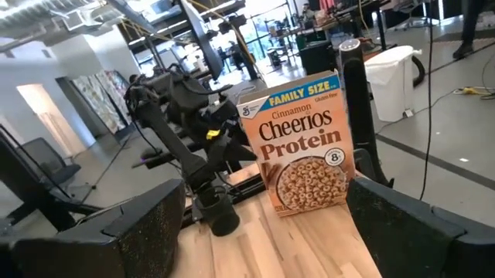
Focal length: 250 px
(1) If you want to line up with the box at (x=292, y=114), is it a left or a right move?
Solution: right
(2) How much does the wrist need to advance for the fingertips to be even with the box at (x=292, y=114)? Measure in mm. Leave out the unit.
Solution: 393
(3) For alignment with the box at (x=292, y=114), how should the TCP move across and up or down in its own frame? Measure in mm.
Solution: right: 85, then down: 72
